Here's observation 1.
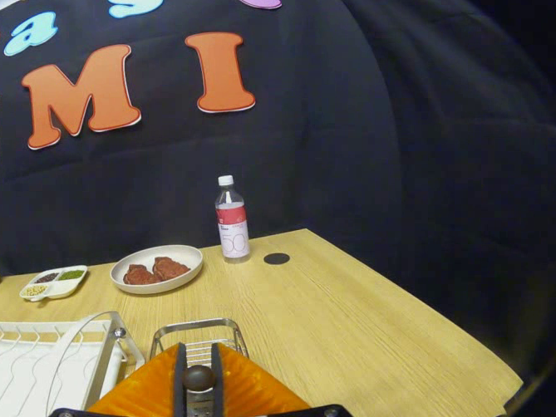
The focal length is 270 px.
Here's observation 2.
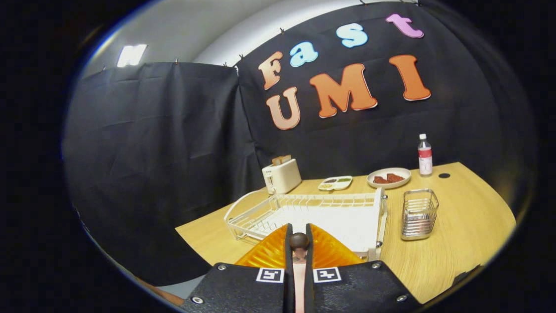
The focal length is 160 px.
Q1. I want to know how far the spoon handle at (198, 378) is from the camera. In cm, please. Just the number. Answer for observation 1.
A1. 8.8

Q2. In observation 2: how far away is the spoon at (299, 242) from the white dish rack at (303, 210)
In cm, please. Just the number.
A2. 44.3

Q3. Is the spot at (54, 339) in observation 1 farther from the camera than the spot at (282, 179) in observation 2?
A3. no

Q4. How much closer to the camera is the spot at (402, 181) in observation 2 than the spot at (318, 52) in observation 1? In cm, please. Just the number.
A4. 22.9

